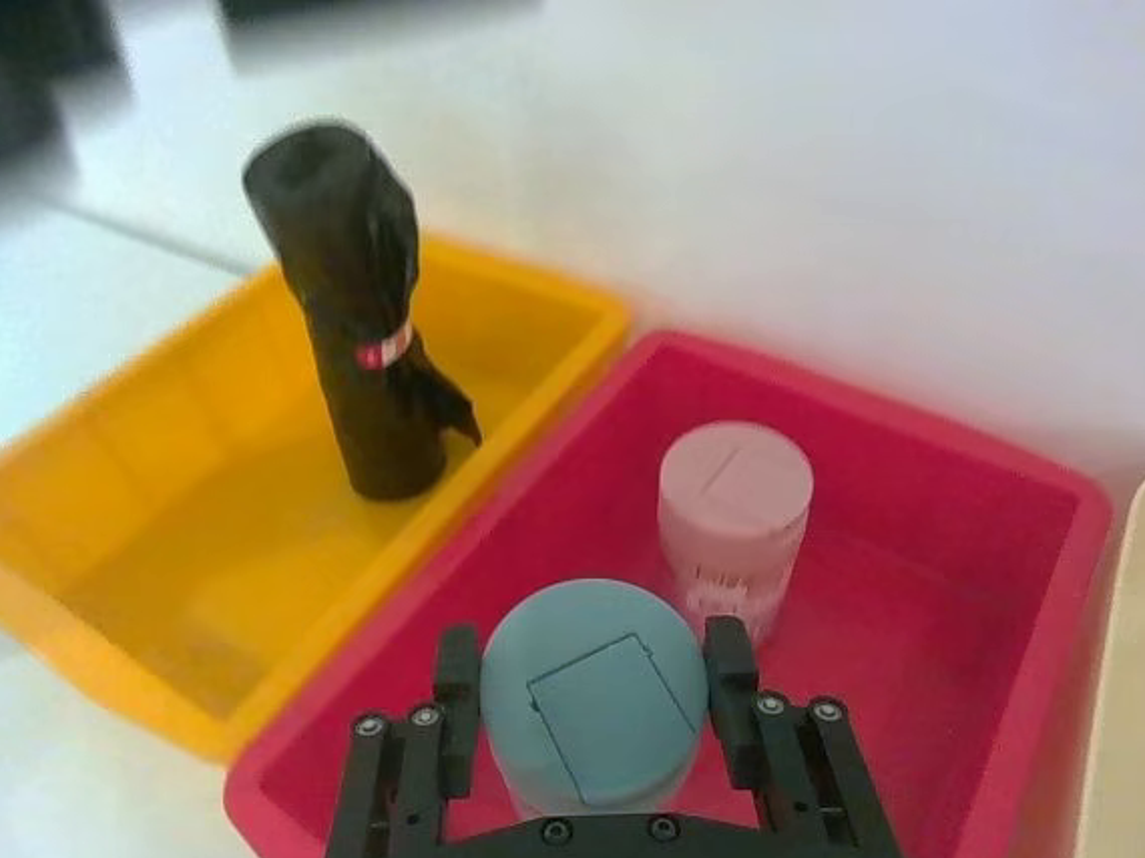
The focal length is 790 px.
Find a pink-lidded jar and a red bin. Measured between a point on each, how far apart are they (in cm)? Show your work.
Pink-lidded jar: pixel (732, 503), depth ≈ 25.3 cm
Red bin: pixel (1041, 503), depth ≈ 27.3 cm
Difference in the image plane ≈ 11.3 cm
Depth difference = 27.3 - 25.3 = 2.0 cm
Straight-line distance = √(difference in the image plane² + depth difference²) = √(11.3² + 2.0²) = 11.5 cm
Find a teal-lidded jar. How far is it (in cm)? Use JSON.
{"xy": [587, 732], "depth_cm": 15.7}
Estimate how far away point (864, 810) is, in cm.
13.3
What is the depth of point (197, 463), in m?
0.39
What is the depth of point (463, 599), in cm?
27.1
